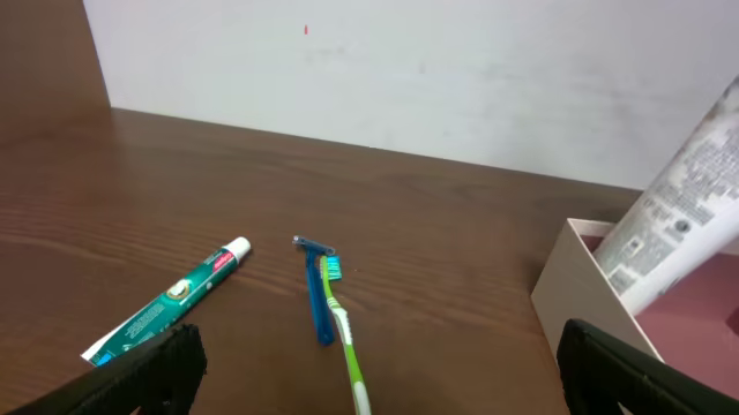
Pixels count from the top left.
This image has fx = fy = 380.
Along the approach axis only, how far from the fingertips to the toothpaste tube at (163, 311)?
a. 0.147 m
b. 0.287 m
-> a
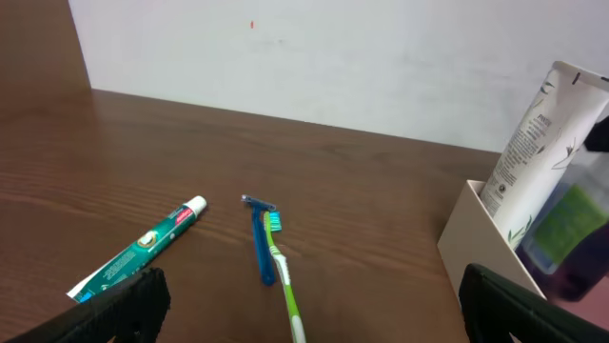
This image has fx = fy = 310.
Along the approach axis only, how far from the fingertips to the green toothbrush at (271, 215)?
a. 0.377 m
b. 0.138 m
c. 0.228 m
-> c
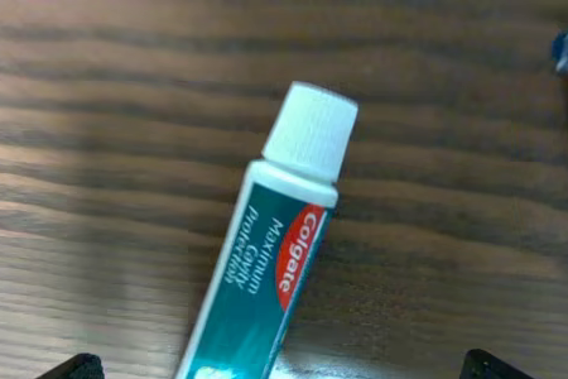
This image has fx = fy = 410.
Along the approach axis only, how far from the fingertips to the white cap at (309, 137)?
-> 0.017 m.
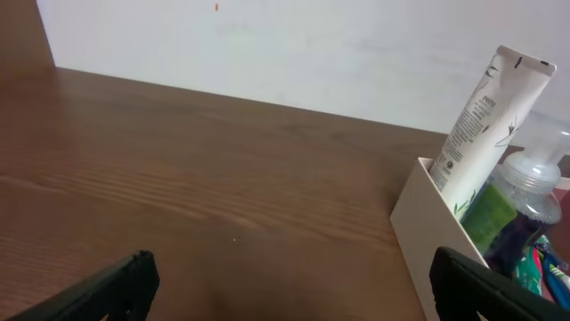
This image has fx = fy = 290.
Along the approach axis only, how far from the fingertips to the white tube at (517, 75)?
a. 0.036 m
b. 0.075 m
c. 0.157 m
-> c
